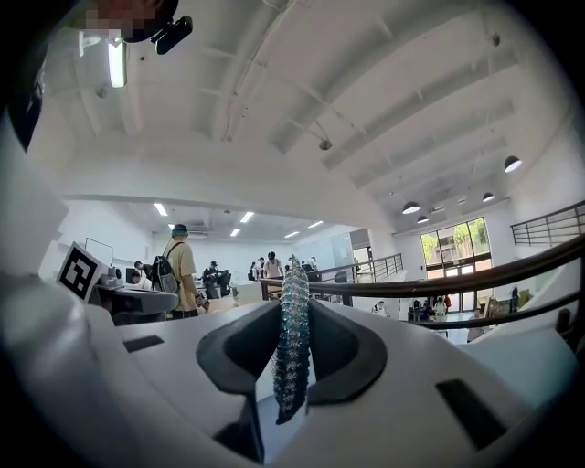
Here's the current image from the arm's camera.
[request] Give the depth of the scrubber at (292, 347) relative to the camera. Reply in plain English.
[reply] The photo places the scrubber at (292, 347) at a depth of 0.08 m.
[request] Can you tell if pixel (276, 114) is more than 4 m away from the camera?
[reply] No.
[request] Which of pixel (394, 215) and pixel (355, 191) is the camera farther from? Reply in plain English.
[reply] Of the two, pixel (394, 215) and pixel (355, 191), the farther is pixel (394, 215).
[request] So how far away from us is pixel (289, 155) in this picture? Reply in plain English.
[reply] From the look of it, pixel (289, 155) is 3.04 m from the camera.
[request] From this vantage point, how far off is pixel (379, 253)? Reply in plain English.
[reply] The distance from the camera to pixel (379, 253) is 4.98 m.
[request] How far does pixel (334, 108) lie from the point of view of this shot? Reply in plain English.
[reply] Pixel (334, 108) lies at roughly 1.74 m from the camera.
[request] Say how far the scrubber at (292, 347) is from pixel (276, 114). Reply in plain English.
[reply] The Euclidean distance from the scrubber at (292, 347) to pixel (276, 114) measures 3.03 m.
